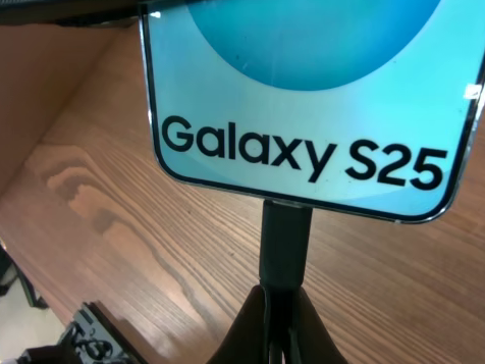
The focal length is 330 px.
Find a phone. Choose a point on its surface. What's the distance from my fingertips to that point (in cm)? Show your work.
Where the fingertips would meet: at (278, 301), depth: about 9.5 cm
Phone: at (319, 92), depth: about 6.3 cm
Ahead = object depth - fingertip depth = 6.3 - 9.5 = -3.2 cm
Right of the fingertips: about 0.8 cm
Down from the fingertips: about -5.1 cm
Distance = sqrt(ahead^2 + right^2 + down^2) = sqrt((-3.2)^2 + 0.8^2 + (-5.1)^2) = 6.1 cm
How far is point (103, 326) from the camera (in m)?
0.465
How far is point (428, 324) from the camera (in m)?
0.346
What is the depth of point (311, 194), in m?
0.071
